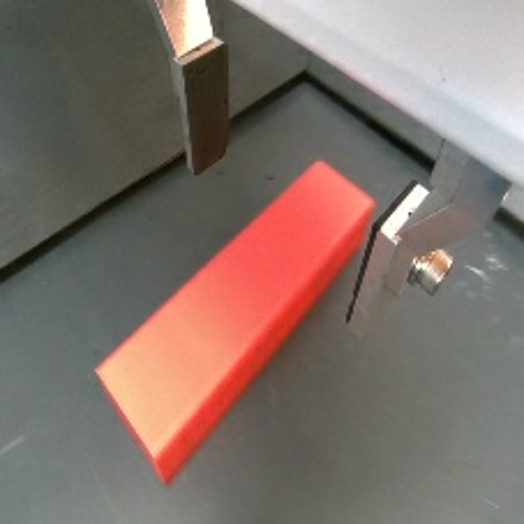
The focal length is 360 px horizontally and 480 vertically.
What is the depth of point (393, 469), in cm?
15.8
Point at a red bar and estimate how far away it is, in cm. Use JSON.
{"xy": [171, 382], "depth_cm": 14.5}
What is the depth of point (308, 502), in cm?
15.0
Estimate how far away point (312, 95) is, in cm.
29.5
